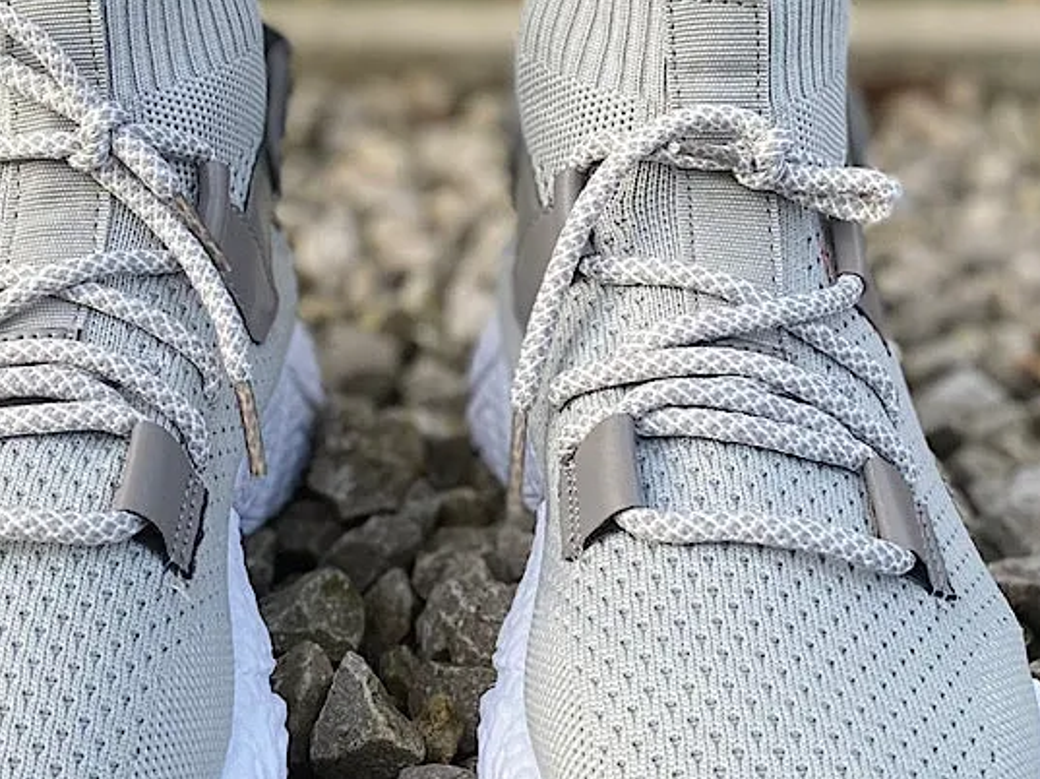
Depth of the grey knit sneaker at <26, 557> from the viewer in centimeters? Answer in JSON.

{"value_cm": 59.8}

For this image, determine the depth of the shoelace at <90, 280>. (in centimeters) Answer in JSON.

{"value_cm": 63.8}

